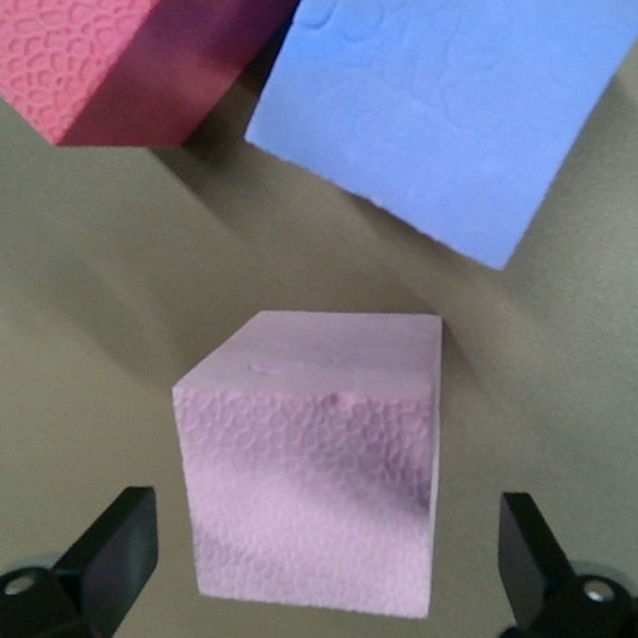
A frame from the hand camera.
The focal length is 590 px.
Prompt: In a left-right mirrored copy of the photo, which side of the pink block located at (x=316, y=462) is the red block located at (x=75, y=23) on, left or right?
Response: right

Prompt: Consider two statements: the pink block located at (x=316, y=462) is to the right of the red block located at (x=75, y=23), and the pink block located at (x=316, y=462) is to the left of the red block located at (x=75, y=23). Which statement holds, the second claim or the first claim?
Response: the first claim

Prompt: Reading the picture as a north-up map, is the red block located at (x=75, y=23) further south than the pink block located at (x=316, y=462)?
Response: no

